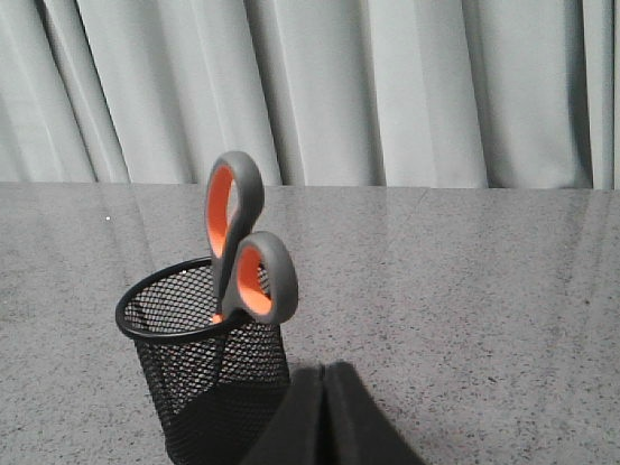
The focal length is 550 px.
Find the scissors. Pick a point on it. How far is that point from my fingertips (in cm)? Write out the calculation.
Where the fingertips would meet: at (330, 406), depth ≈ 11.7 cm
Scissors: at (239, 251), depth ≈ 24.4 cm
Forward = object depth - fingertip depth = 24.4 - 11.7 = 12.7 cm
Right of the fingertips ≈ -4.0 cm
Down from the fingertips ≈ -3.4 cm
Distance = √(forward² + right² + down²) = √(12.7² + (-4.0)² + (-3.4)²) = 13.7 cm
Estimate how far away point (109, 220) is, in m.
0.730
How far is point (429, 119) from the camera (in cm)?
66.0
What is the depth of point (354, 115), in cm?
72.1
